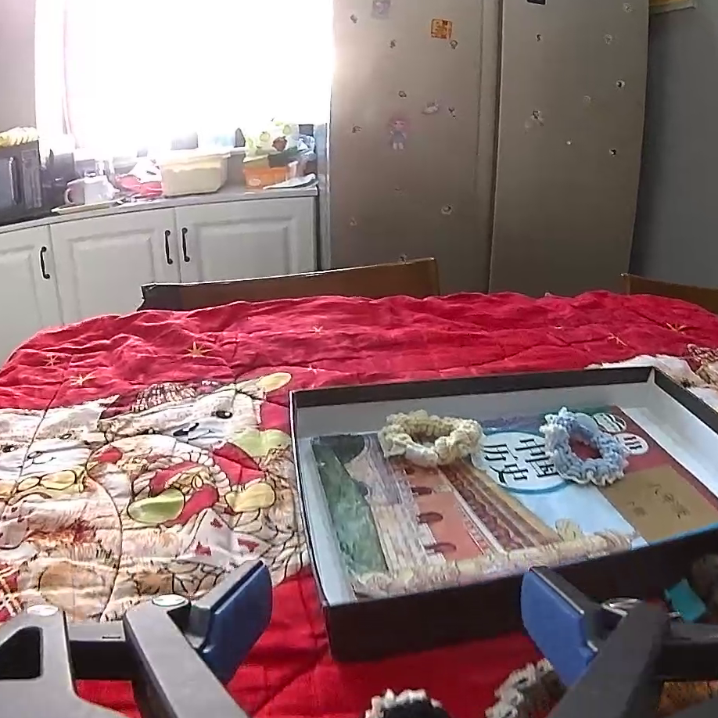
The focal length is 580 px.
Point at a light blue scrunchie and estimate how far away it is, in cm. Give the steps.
Pixel: (563, 427)
Endpoints: (544, 421), (617, 479)
Span in the image = √((617 − 544)² + (479 − 421)²) = 93 px
Real span ≈ 6.6 cm
Depth = focal length × real span / span in the image = 580 × 6.6 / 93 = 41.2 cm
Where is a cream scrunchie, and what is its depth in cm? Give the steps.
Pixel: (454, 438)
Endpoints: (380, 429), (476, 448)
Span in the image = √((476 − 380)² + (448 − 429)²) = 98 px
Real span ≈ 6.8 cm
Depth = focal length × real span / span in the image = 580 × 6.8 / 98 = 40.2 cm
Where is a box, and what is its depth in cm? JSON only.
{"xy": [693, 459], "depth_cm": 41.0}
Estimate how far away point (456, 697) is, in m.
0.245
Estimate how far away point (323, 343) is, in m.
0.596
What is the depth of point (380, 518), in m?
0.347
